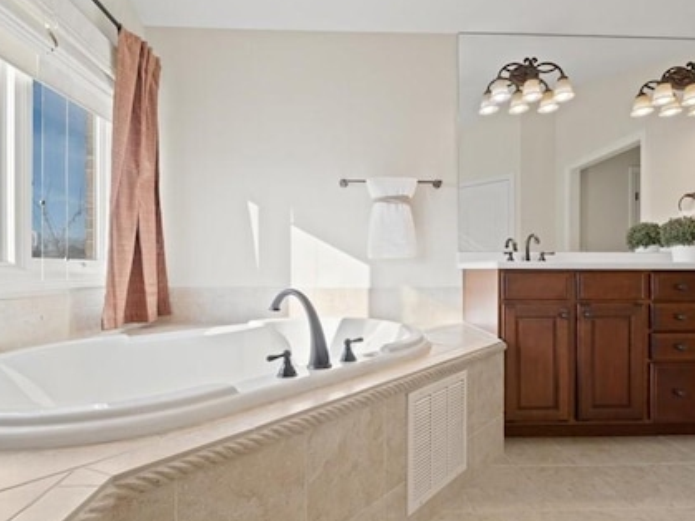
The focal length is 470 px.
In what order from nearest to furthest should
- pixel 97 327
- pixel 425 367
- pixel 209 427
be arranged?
pixel 209 427 < pixel 425 367 < pixel 97 327

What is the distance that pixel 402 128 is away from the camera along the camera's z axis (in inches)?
112

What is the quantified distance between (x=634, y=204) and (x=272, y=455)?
2801 mm

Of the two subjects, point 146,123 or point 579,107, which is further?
point 579,107

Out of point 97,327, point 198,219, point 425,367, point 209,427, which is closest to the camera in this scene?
point 209,427

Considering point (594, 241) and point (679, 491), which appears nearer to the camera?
point (679, 491)

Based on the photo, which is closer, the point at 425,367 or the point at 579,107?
the point at 425,367

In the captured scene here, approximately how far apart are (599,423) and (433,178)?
1.60 metres

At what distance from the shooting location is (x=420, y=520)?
1.51 m

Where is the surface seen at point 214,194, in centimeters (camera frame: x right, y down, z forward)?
(-77, -38, 277)

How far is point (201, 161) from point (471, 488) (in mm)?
2205

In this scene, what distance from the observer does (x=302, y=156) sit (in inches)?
111

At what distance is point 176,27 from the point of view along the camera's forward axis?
2.76 meters

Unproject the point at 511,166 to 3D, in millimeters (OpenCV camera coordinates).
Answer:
(1002, -567, 2871)

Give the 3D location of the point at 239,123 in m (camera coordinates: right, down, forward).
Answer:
(-0.63, -0.80, 2.78)

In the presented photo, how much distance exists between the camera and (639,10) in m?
2.76

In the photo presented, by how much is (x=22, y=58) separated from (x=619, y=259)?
10.2 feet

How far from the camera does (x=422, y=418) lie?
1.53m

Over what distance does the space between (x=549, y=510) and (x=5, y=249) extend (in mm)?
2141

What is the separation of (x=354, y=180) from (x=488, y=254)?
93 cm

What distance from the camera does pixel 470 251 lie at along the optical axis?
2847mm

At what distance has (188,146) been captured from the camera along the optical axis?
2.76 meters

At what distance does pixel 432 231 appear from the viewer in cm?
285
